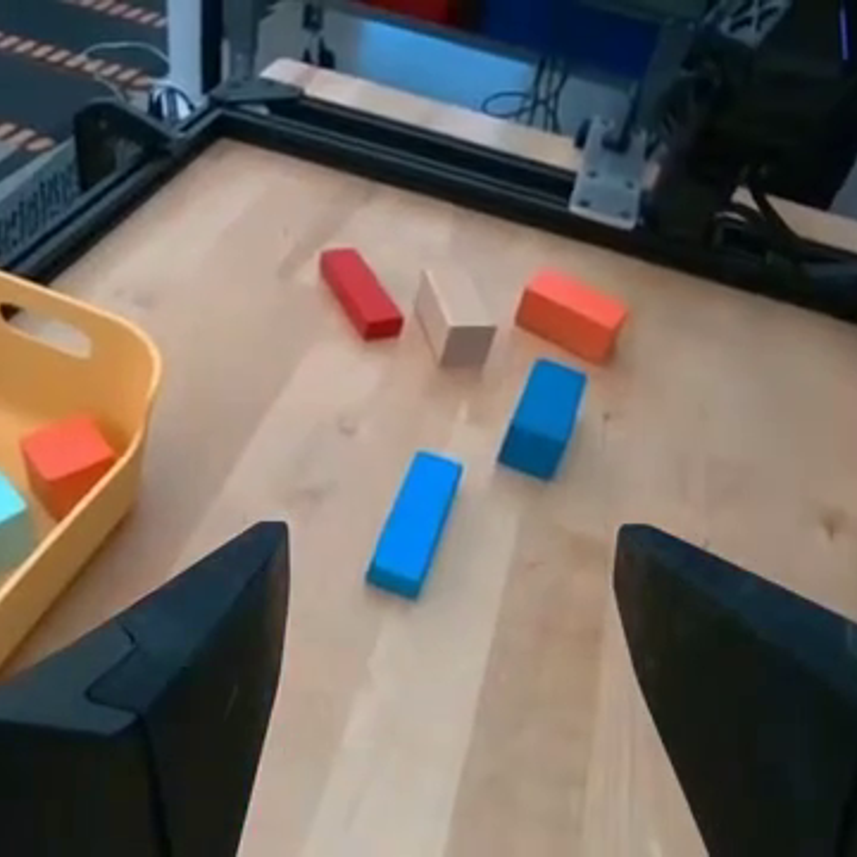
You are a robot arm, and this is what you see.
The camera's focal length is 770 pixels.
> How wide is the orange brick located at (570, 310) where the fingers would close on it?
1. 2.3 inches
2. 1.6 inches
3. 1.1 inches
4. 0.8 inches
2
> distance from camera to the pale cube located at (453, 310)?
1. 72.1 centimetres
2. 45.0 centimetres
2
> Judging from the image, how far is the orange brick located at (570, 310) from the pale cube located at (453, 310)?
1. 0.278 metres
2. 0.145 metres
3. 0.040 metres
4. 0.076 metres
4
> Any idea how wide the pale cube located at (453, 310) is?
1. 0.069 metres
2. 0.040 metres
2
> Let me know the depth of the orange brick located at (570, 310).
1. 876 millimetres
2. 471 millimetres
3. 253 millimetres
2
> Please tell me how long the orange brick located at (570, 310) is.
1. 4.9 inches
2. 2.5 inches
2
